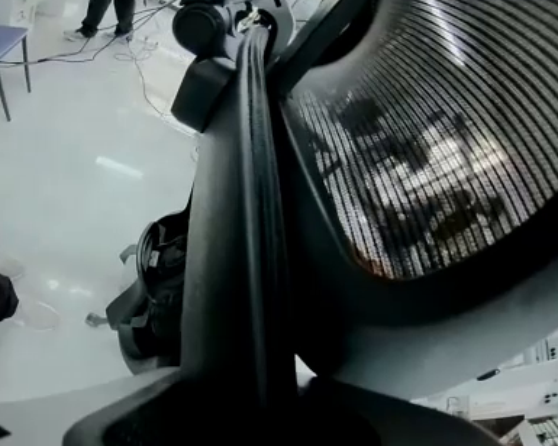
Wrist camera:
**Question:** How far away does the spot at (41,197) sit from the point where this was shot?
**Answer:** roughly 70.5 centimeters

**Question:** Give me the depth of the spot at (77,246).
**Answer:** roughly 80.2 centimeters

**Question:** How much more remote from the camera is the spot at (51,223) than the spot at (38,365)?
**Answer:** roughly 30.3 centimeters

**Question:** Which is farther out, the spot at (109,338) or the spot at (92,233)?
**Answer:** the spot at (92,233)

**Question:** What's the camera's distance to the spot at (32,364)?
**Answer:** roughly 40.0 centimeters

